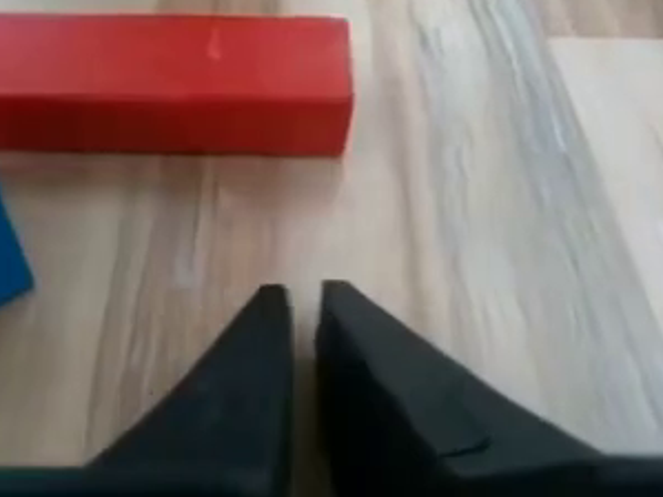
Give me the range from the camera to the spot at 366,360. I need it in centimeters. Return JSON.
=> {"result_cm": 8.1}
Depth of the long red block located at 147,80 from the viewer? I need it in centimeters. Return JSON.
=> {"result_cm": 12.1}
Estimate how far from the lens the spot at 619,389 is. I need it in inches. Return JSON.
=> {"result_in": 4.5}
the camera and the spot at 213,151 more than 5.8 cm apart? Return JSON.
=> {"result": true}
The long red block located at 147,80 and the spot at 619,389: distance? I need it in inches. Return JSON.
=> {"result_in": 3.5}
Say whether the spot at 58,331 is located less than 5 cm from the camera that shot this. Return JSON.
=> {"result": false}
